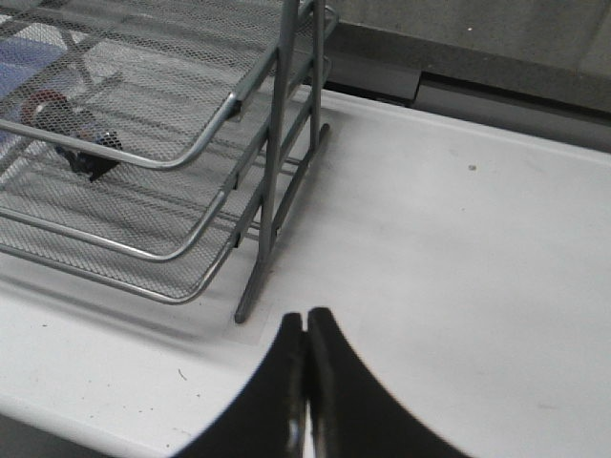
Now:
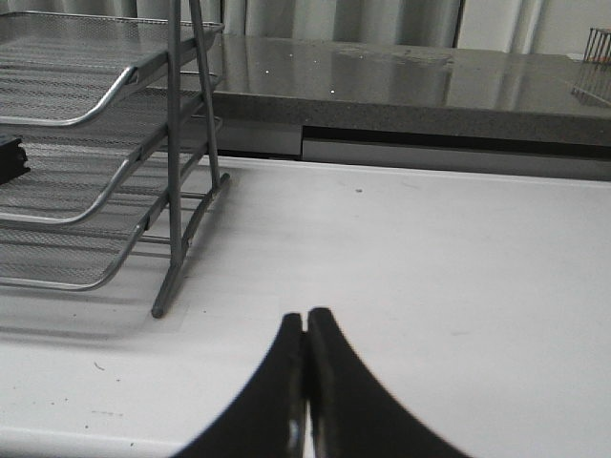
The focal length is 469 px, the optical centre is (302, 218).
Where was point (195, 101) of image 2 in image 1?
[304, 71]
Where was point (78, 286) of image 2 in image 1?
[169, 299]
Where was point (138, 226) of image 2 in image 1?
[229, 243]
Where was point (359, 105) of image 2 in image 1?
[499, 59]
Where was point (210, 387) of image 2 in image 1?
hidden
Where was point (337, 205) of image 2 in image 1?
[443, 187]
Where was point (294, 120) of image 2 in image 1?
[414, 64]
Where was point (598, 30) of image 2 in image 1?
out of view
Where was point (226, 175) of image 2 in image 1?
[326, 126]
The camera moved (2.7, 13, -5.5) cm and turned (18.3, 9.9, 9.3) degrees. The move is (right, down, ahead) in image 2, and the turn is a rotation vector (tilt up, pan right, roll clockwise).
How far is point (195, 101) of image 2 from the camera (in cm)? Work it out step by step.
Match in image 1: (304, 71)
Lens distortion: small
Without the rotation = (304, 71) rotated by (-18.3, -9.9, -9.3) degrees = (212, 232)
Disparity in y = 232 − 101 = 131 px
Pixels from centre = 232 − 218 = 14 px
Depth = (focal length × move down − pixels from centre × move ahead) / disparity = (469 × 13 − 14 × (-5.5)) / 131 = (6097 − (-77)) / 131 = 6174 / 131 = 47.1 cm
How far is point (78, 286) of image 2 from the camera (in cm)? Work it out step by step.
Match in image 1: (169, 299)
Lens distortion: small
Without the rotation = (169, 299) rotated by (-18.3, -9.9, -9.3) degrees = (83, 514)
Disparity in y = 514 − 286 = 228 px
Pixels from centre = 514 − 218 = 296 px
Depth = (focal length × move down − pixels from centre × move ahead) / disparity = (469 × 13 − 296 × (-5.5)) / 228 = (6097 − (-1628)) / 228 = 7725 / 228 = 33.9 cm
